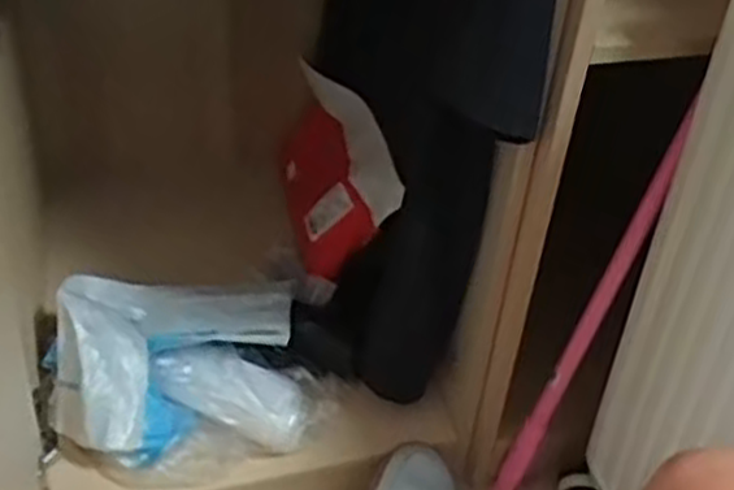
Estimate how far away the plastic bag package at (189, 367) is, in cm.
96.1
